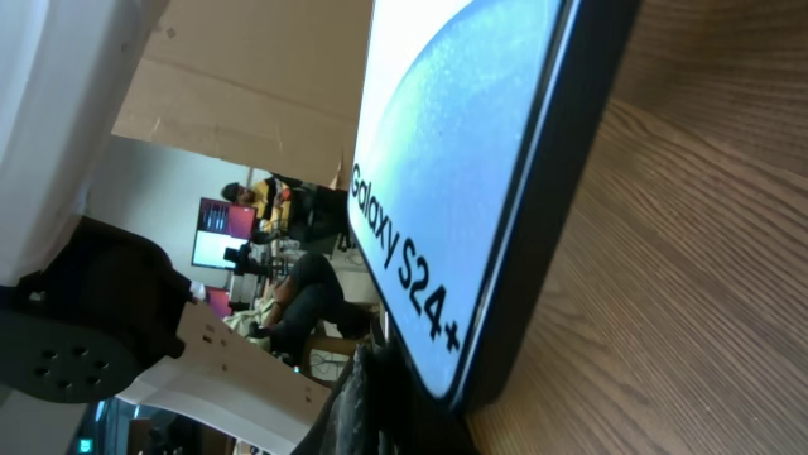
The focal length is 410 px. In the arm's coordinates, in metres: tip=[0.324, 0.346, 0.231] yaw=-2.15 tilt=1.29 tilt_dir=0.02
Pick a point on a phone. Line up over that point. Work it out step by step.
Phone: at (489, 70)
Going straight down, the gripper lands: right of the image
Gap right in the image ≈ 0.062 m, after correcting for the viewing angle (in raw pixels, the point is left of the landing spot)
Gap up in the image ≈ 0.028 m
Image right, in the arm's axes = (cos(yaw), sin(yaw)) = (cos(-2.15), sin(-2.15)) = (-0.547, -0.837)
Image up, in the arm's axes = (-sin(yaw), cos(yaw)) = (0.837, -0.547)
Move = gap right * image right + gap up * image up = 0.062 * (-0.547, -0.837) + 0.028 * (0.837, -0.547) = (-0.010, -0.067) m
Target = tip + move = (0.324, 0.346) + (-0.010, -0.067) = (0.314, 0.279) m
Distance to move = sqrt((-0.010)^2 + (-0.067)^2) = 0.068 m
Lined up before moving (within 0.02 m)? 0.068 >= 0.02, so no
